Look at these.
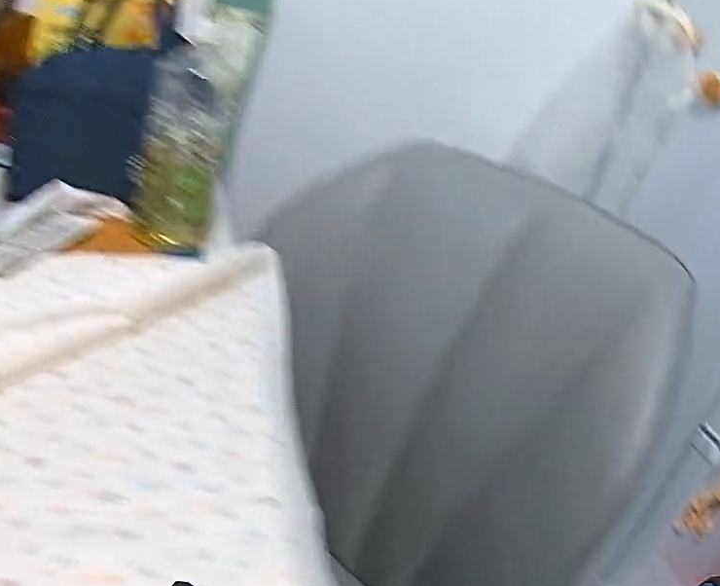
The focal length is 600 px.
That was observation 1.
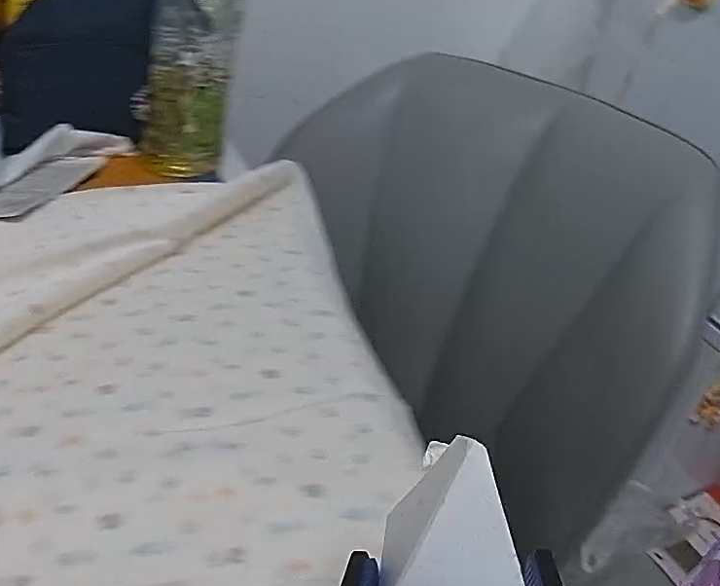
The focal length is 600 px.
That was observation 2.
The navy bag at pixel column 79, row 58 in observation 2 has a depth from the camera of 540 millimetres.
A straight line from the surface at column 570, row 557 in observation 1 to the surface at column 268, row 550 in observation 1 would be 236 millimetres long.
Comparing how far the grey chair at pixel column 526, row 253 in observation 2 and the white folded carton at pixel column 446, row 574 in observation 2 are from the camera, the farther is the grey chair.
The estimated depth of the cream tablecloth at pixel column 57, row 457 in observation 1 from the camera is 296 millimetres.
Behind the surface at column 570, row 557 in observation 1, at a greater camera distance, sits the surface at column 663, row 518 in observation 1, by 501 millimetres.
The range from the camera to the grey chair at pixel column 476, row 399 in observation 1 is 537 millimetres.
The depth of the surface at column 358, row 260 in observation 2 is 636 millimetres.
